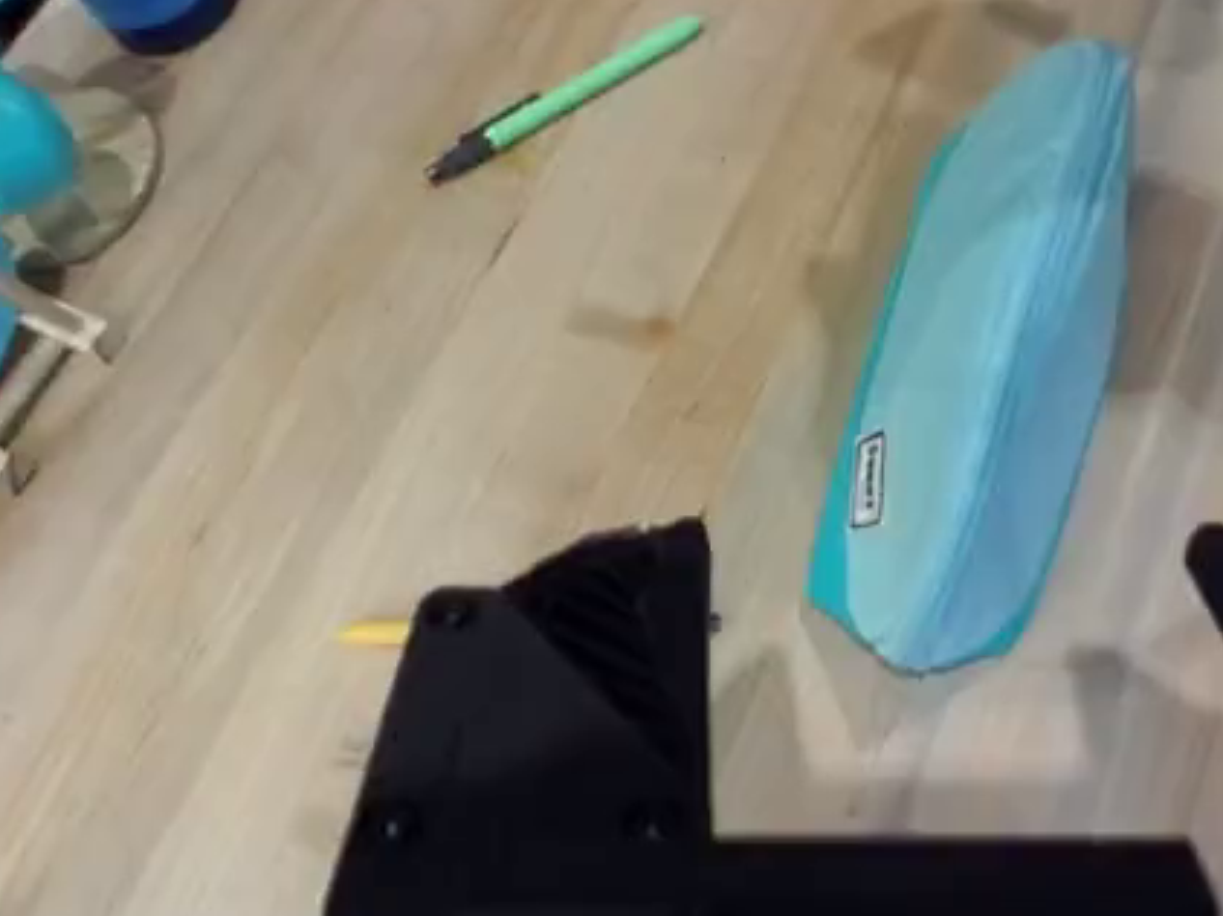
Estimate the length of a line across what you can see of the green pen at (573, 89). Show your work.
Physical size ≈ 14.4 cm
Edges: (426, 175), (697, 18)
Size in pixels = √((697 - 426)² + (175 - 18)²) = 313 px
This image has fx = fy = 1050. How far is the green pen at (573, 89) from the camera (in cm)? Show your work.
Distance from the camera = focal length × physical size / size in pixels = 1050 × 14.4 / 313 = 48.3 cm
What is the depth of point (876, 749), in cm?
36.8
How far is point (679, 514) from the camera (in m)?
0.41
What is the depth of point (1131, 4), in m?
0.47
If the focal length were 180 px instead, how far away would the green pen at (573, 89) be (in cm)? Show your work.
Distance from the camera = focal length × physical size / size in pixels = 180 × 14.4 / 313 = 8.3 cm
